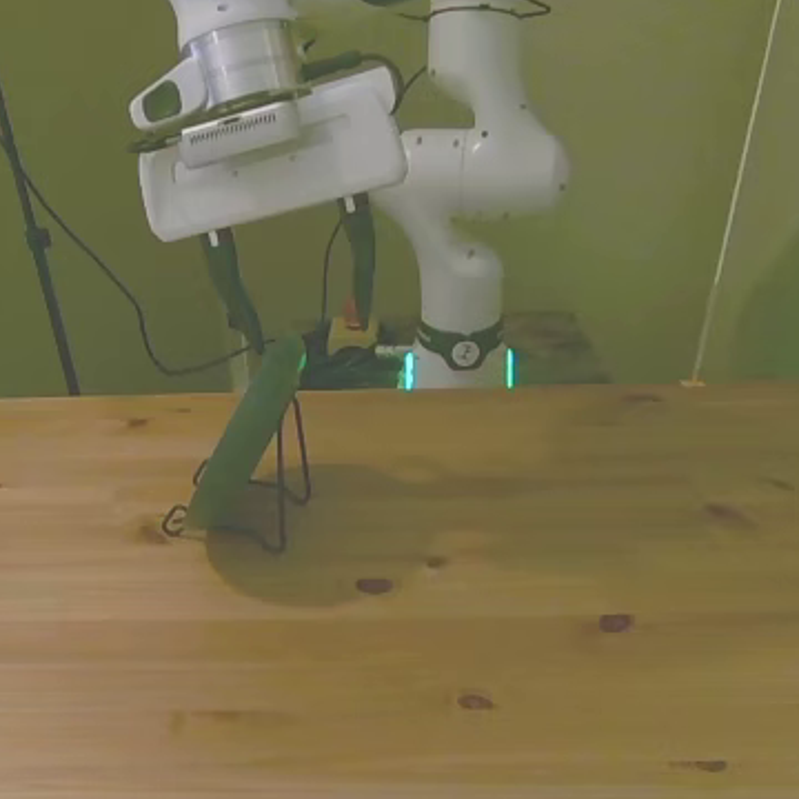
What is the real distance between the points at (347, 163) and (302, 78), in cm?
6.7
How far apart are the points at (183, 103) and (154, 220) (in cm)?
9.0
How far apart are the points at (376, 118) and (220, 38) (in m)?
0.117
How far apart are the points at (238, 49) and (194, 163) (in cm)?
9.0
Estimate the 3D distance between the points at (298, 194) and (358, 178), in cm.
4.6
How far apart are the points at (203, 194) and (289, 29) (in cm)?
12.9
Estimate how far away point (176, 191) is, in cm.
64.7
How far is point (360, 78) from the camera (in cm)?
59.7
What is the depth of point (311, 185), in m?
0.624
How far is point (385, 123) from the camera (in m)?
0.601
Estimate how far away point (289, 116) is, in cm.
61.3
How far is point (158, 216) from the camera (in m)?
0.655
